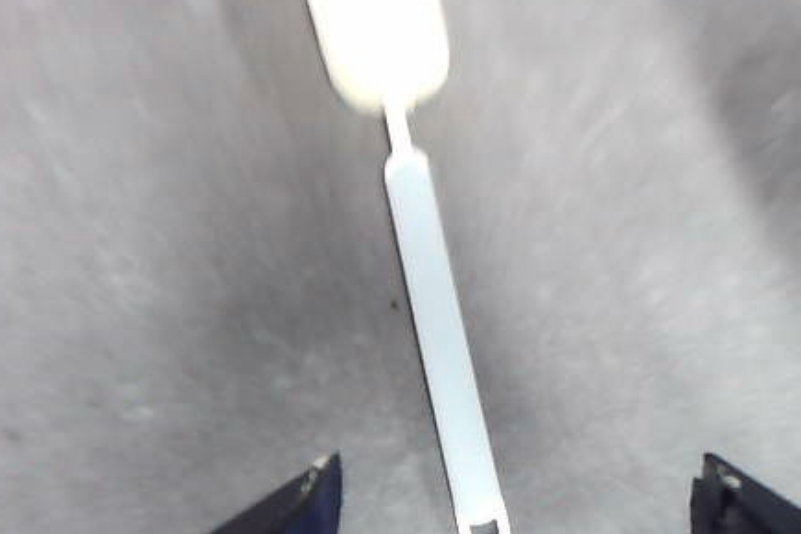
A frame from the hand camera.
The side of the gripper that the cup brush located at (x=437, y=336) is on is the left.
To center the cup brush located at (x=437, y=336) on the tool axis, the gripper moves 3 cm left and 5 cm down.
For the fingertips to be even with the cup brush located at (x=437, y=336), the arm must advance 19 cm.
